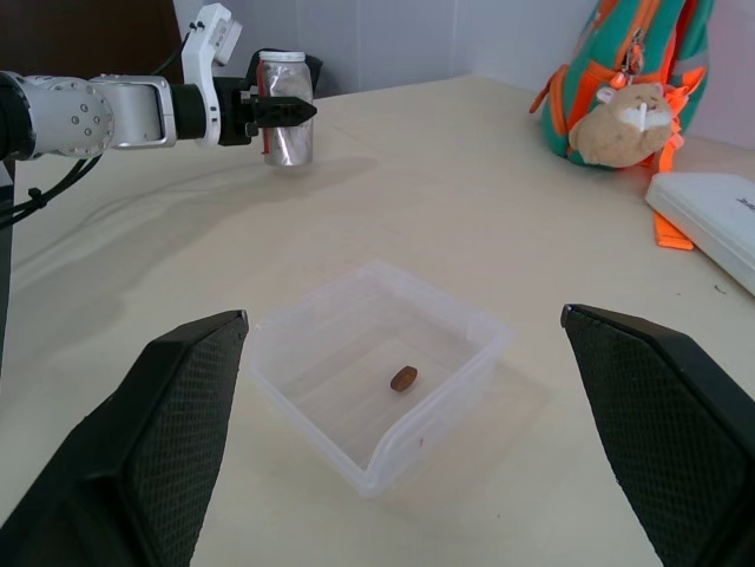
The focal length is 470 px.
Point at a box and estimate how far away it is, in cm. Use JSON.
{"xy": [328, 353], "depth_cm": 29.4}
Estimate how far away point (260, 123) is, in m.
0.436
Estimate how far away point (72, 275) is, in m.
0.357
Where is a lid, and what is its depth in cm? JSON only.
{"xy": [266, 56], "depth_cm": 43.3}
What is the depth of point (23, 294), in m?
0.335
